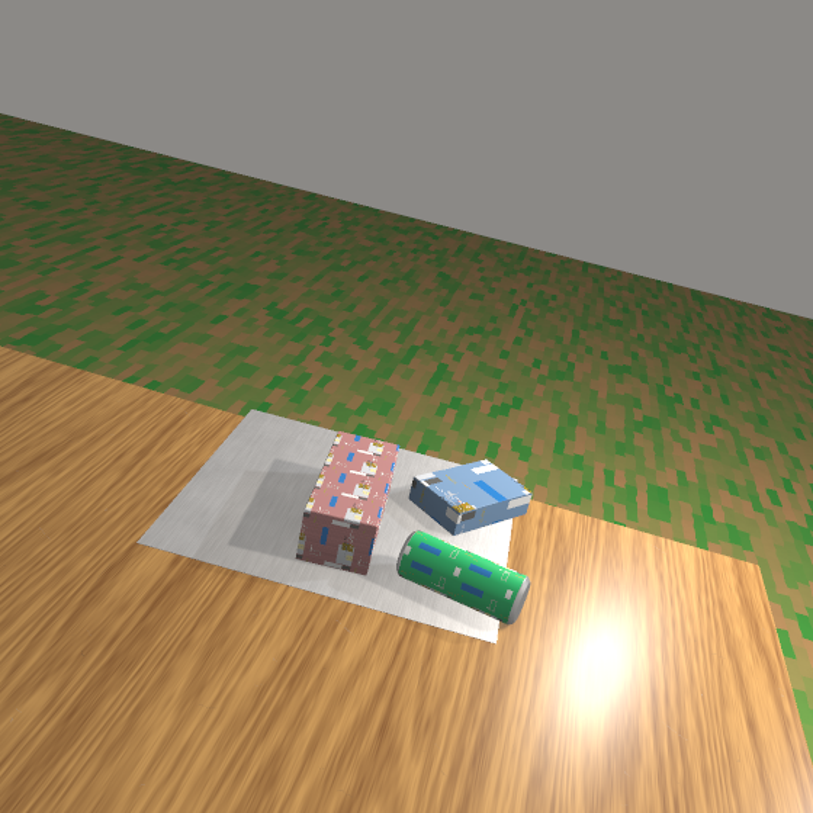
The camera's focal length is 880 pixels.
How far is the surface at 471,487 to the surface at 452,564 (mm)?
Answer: 194 mm
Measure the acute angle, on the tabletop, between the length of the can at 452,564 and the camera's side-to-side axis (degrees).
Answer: 25°
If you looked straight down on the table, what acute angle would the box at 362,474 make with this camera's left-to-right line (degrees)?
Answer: 83°
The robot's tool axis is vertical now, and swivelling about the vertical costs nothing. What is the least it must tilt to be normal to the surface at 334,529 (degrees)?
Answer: 90°
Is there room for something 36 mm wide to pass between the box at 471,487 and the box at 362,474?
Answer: no
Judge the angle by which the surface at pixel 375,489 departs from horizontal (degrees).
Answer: 0°
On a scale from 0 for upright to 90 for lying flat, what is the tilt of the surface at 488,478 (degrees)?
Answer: 90°
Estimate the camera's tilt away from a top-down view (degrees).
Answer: 65°
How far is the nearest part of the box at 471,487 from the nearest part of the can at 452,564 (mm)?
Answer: 78 mm
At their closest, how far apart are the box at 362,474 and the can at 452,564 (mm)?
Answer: 28 mm
